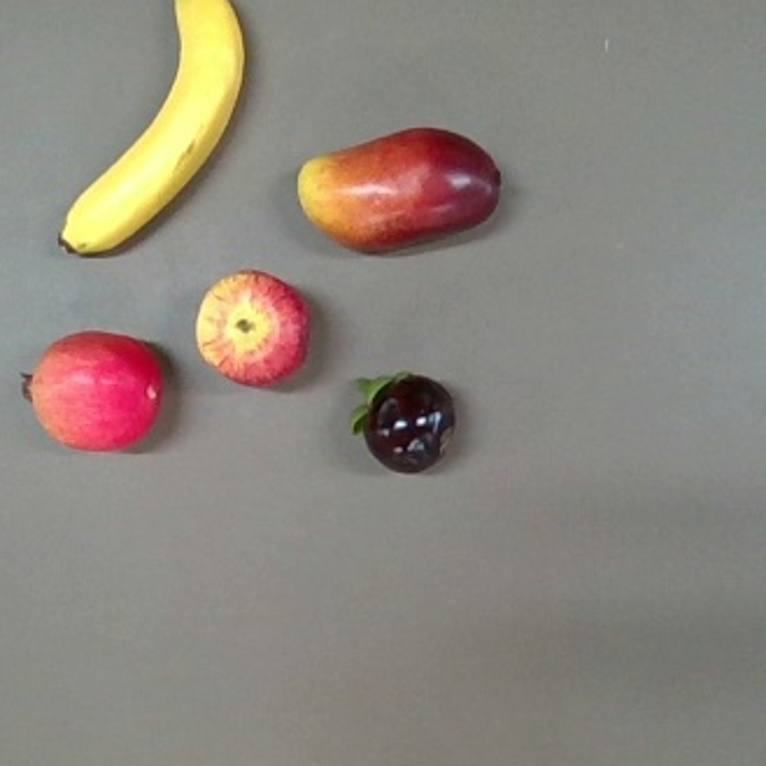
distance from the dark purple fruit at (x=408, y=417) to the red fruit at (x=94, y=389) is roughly 191mm
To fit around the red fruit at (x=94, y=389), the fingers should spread 83mm.
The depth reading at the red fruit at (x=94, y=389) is 544mm.
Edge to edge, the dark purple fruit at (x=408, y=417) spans 66mm.
